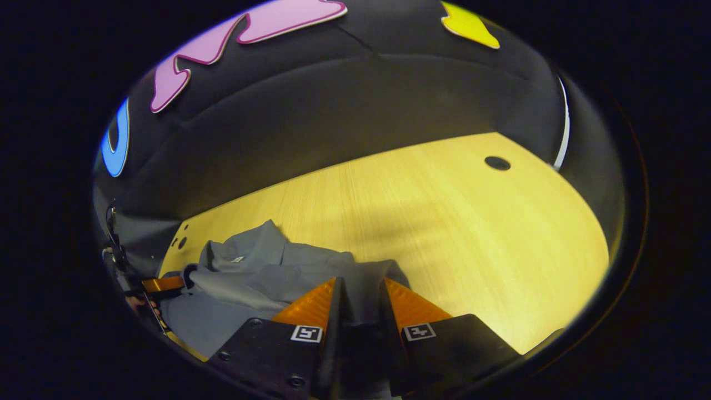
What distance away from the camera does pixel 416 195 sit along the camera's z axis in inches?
10.01

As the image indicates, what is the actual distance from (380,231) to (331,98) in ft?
0.802

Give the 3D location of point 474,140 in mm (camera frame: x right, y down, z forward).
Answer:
(280, -172, 334)

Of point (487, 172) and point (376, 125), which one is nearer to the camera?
point (487, 172)

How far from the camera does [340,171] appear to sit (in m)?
0.354

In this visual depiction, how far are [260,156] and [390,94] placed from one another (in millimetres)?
271

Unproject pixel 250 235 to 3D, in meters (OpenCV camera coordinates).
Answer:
(-0.174, 0.058, 0.252)

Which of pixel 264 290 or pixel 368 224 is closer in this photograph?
pixel 264 290

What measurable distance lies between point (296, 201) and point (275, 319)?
0.267m

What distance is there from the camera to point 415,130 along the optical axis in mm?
329

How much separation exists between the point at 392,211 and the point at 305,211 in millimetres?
143

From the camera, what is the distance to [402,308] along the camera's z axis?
91 mm

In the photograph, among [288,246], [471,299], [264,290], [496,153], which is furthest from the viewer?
[496,153]

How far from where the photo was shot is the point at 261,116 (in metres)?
0.229

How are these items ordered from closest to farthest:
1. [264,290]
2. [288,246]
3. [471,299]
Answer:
[471,299], [264,290], [288,246]

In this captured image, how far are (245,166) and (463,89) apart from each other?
481 mm

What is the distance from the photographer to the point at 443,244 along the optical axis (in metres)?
0.185

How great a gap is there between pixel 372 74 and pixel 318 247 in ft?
1.006

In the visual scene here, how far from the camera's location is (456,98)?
26.1 cm

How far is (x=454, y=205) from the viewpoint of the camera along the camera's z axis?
221 mm

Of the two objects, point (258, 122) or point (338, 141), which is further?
point (338, 141)

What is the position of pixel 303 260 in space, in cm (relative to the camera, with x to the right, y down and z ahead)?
(-6.8, 8.0, 20.7)

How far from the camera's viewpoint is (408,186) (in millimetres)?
271
